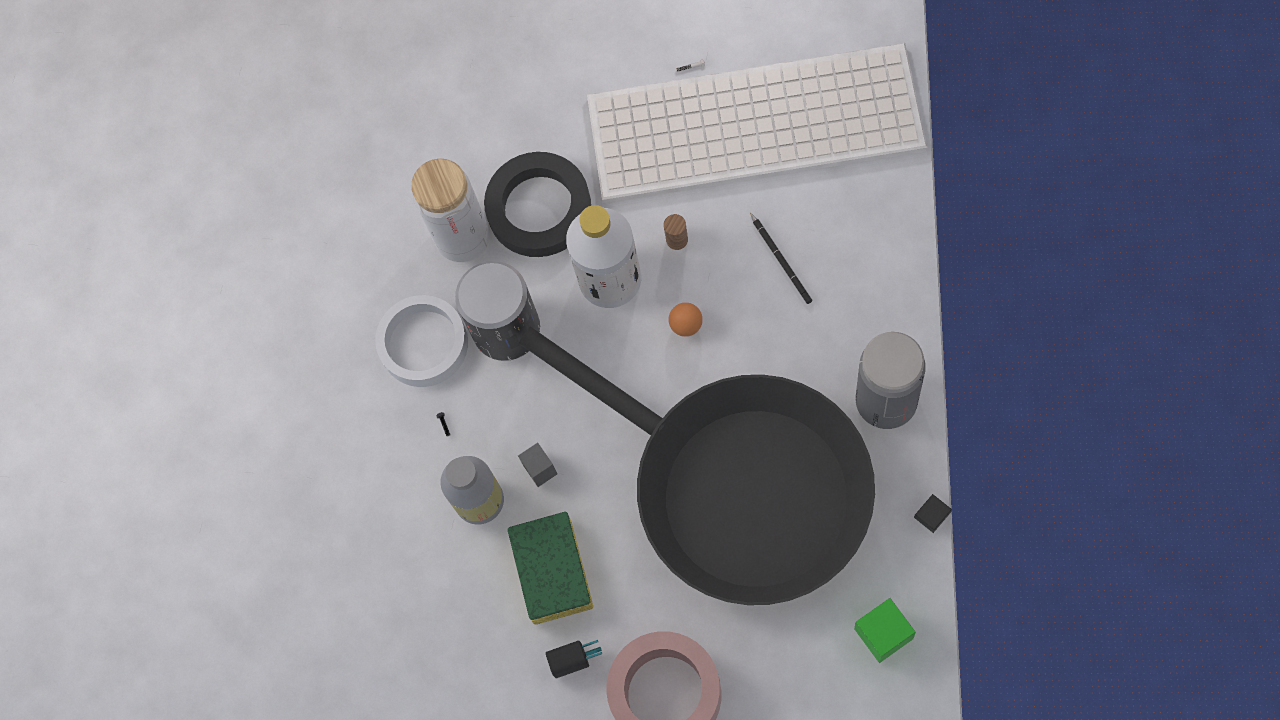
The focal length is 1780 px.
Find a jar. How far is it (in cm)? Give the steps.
Location: (890, 380)
Edge pixels: (858, 375), (921, 385)
Size in pixels = sqrt((921 - 858)**2 + (385 - 375)**2) = 64 px
Physical size ~ 6.2 cm
Depth = focal length * physical size / size in pixels = 1780 * 6.2 / 64 = 172.4 cm
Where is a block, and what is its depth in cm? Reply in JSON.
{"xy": [537, 464], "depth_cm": 182.5}
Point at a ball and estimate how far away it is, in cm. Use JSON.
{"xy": [685, 319], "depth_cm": 186.8}
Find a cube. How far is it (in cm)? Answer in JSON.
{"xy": [884, 630], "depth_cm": 174.0}
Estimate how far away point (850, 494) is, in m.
1.82
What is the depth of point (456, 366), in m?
1.90
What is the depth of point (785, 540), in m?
1.81
